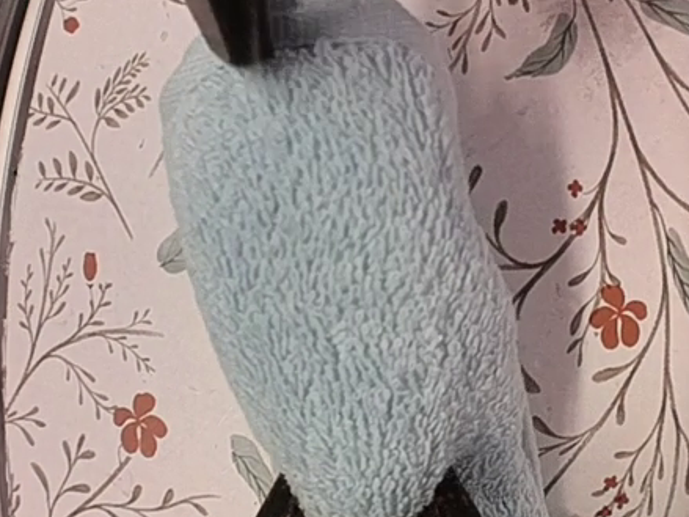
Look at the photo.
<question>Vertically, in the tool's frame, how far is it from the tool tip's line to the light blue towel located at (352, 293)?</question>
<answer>up 4.5 cm</answer>
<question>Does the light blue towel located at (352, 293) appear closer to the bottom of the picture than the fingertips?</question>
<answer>no</answer>
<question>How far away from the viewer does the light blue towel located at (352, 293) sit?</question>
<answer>7.3 cm</answer>
